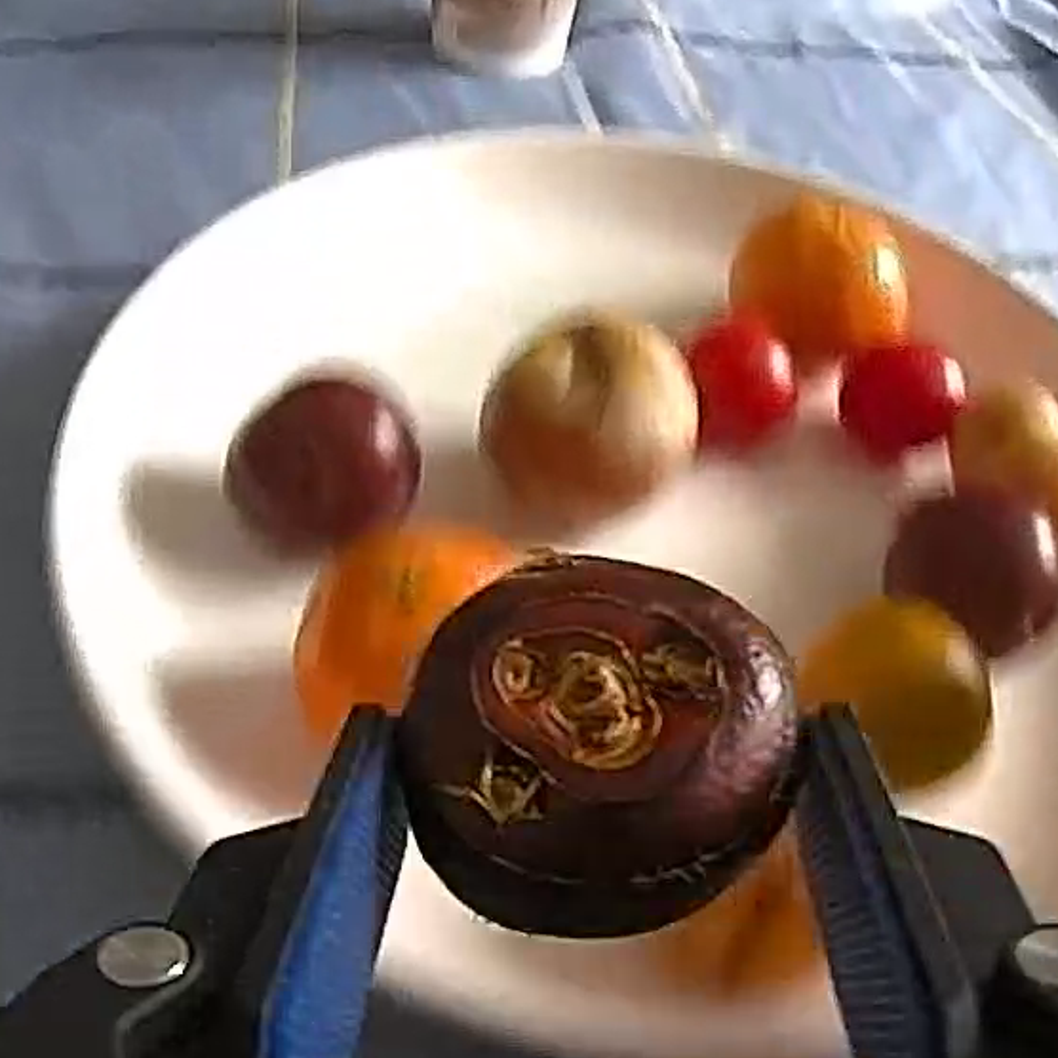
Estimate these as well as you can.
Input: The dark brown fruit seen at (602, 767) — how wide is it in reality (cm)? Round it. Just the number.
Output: 4
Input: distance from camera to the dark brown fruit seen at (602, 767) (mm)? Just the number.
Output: 110
